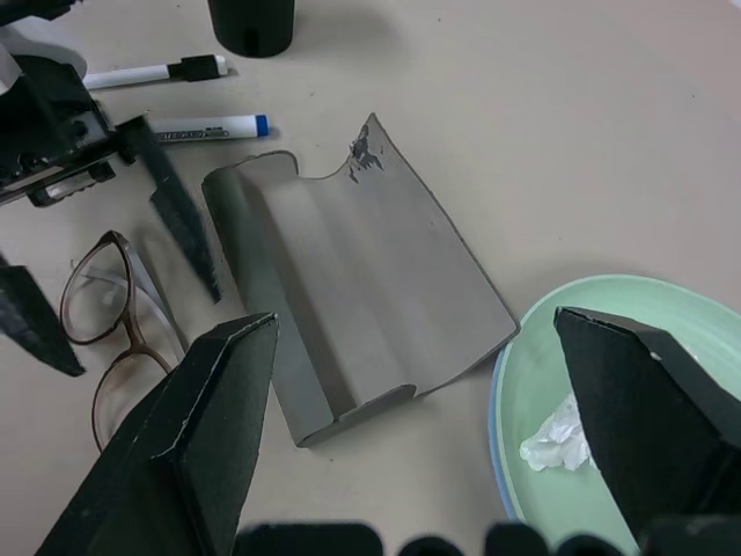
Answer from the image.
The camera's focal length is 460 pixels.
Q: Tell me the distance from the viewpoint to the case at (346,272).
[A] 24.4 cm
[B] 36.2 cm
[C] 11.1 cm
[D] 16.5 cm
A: [A]
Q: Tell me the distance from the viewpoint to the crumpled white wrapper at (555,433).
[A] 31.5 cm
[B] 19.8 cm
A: [B]
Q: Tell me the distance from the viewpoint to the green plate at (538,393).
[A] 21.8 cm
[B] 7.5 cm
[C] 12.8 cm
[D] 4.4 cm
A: [A]
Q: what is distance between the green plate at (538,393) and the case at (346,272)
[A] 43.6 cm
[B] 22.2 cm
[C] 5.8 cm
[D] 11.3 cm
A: [D]
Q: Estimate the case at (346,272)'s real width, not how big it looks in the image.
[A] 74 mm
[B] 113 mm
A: [B]
